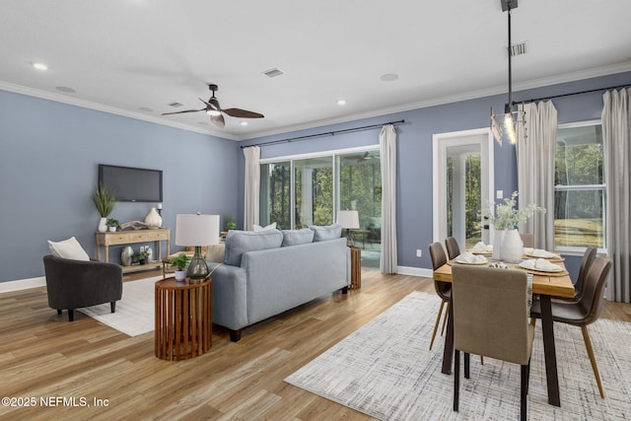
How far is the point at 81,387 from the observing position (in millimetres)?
2109

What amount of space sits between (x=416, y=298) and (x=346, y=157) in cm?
323

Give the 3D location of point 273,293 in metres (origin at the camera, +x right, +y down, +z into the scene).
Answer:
(-0.40, 0.80, 3.13)

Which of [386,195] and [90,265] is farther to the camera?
[386,195]

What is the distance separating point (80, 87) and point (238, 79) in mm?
2375

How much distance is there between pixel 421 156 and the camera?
5.43 meters

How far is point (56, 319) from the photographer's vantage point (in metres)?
3.39

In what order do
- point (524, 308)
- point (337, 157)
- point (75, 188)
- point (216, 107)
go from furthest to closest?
point (337, 157), point (75, 188), point (216, 107), point (524, 308)

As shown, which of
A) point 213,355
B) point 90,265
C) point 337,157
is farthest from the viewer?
point 337,157

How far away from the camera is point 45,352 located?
8.61 ft

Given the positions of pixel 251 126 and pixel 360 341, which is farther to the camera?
pixel 251 126

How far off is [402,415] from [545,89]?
469 centimetres

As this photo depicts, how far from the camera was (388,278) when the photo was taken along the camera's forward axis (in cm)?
524

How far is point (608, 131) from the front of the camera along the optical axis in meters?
3.98

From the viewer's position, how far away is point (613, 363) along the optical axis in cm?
239

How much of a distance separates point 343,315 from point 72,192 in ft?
15.7

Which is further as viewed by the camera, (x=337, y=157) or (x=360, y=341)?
(x=337, y=157)

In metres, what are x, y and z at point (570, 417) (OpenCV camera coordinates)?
(1.40, 1.13, 1.78)

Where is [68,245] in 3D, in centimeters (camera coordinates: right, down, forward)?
(-276, 40, 363)

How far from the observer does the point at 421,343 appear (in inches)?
108

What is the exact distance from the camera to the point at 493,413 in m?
1.82

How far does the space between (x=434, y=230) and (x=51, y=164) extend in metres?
6.08

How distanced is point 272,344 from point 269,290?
1.65 ft
